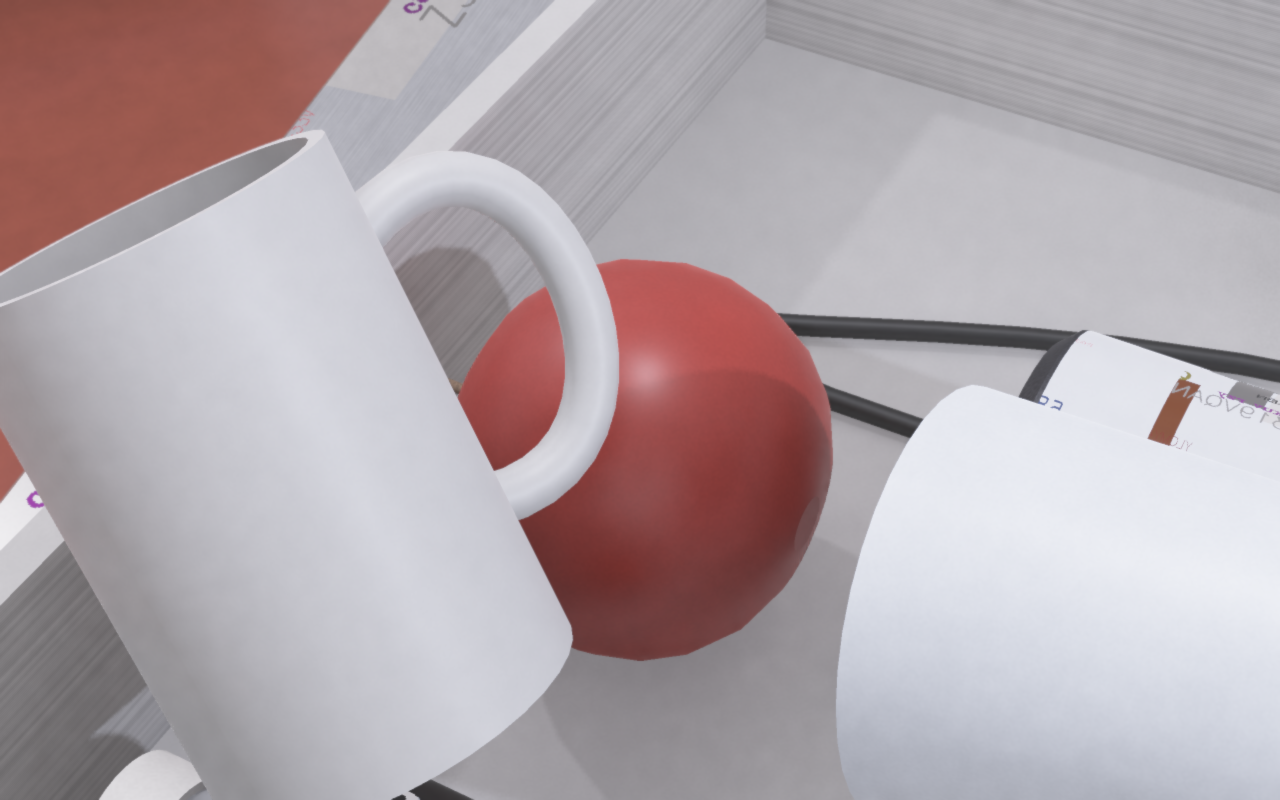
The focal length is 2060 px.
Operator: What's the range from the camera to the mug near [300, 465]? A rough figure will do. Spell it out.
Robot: thirty-two centimetres
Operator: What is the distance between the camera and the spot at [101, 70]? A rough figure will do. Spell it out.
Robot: two hundred eleven centimetres
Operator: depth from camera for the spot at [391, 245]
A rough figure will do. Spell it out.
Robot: forty-five centimetres
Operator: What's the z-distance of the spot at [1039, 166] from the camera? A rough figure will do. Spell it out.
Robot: fifty-seven centimetres
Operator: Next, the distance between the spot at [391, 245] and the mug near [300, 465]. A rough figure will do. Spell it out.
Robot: fourteen centimetres
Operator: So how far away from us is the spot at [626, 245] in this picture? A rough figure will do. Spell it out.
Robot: fifty-five centimetres
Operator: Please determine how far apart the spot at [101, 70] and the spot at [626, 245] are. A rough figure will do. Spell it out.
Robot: one hundred sixty-nine centimetres
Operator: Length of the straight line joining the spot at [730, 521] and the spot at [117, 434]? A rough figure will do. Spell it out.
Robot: thirteen centimetres
